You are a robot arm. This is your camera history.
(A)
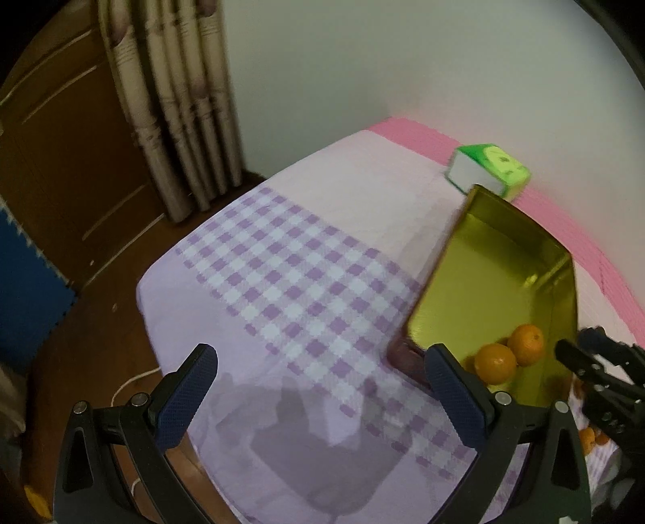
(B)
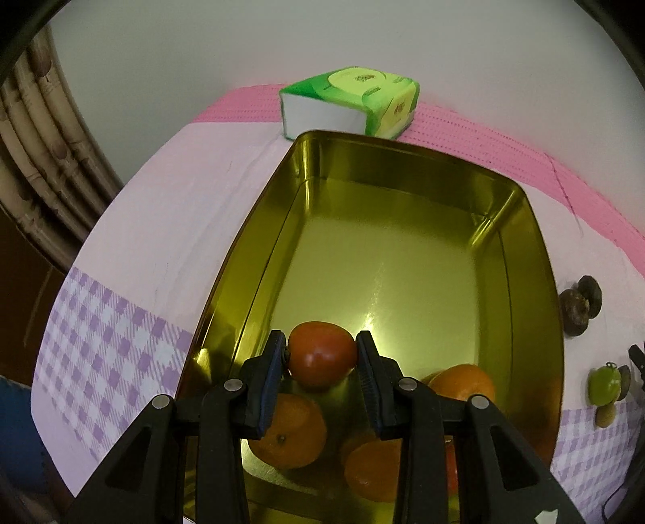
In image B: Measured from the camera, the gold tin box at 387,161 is 166 mm away.
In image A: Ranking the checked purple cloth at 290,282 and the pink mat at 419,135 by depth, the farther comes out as the pink mat.
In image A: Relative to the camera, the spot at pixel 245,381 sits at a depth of 175 mm.
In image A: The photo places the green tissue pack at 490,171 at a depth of 257 mm.
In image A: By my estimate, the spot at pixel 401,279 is 225 mm from the camera.
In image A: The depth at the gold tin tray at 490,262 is 243 mm.
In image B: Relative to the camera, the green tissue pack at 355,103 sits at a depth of 161 mm.
